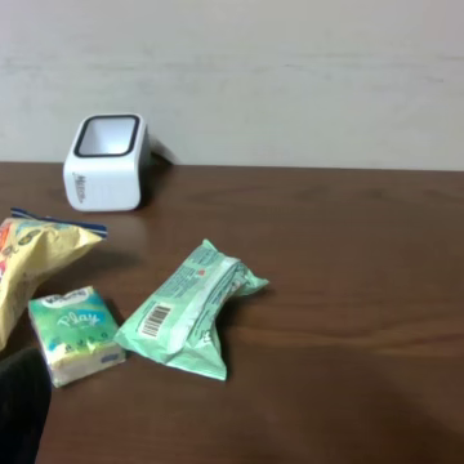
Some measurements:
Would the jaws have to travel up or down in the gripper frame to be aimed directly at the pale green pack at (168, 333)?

down

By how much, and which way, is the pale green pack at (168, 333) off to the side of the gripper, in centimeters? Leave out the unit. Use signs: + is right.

-6.1

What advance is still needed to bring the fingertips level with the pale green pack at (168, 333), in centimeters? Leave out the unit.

16.3

